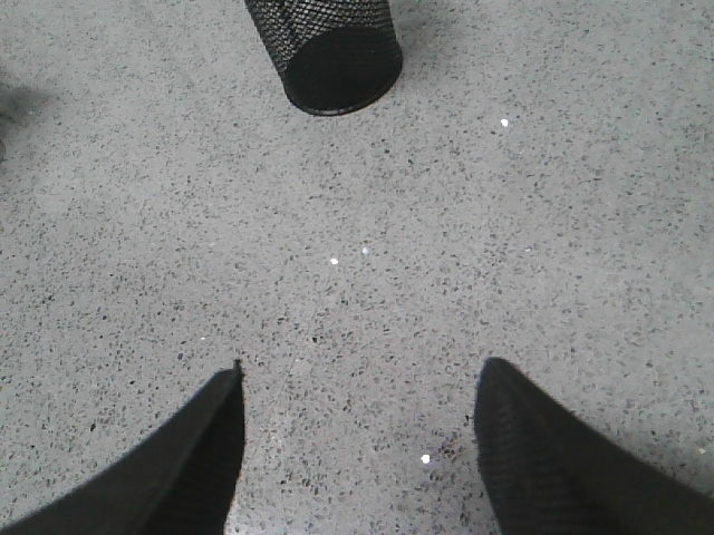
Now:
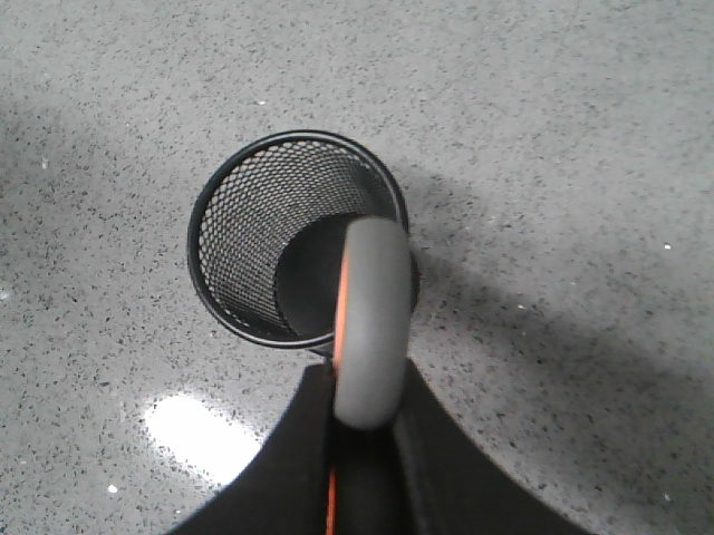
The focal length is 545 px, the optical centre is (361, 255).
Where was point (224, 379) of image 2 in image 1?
[247, 150]
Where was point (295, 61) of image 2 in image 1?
out of view
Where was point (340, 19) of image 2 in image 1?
out of view
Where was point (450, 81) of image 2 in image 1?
out of view
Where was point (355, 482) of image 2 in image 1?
moved
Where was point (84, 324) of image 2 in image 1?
[125, 143]
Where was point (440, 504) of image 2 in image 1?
on the gripper
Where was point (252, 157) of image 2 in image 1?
out of view
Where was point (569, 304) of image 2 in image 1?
[524, 42]
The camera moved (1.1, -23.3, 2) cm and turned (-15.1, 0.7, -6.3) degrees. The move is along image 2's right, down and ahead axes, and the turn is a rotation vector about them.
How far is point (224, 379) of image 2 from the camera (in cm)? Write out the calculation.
Same point in image 1: (247, 150)
Lens distortion: small
With the camera's turn undone = (247, 150) rotated by (15.1, -0.7, 6.3) degrees = (251, -25)
Disparity in y = -25 - 379 = -404 px
Pixels from centre = -25 - 255 = -280 px
Depth = (focal length · move down - pixels from centre · move ahead) / disparity = (545 · (-23.3) - (-280) · 2) / (-404) = (-12698.5 - (-560)) / (-404) = -12138.5 / (-404) = 30.0 cm
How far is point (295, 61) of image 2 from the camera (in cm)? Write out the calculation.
Same point in image 1: out of view, so can't triangulate
Estimated depth ≈ 35.1 cm
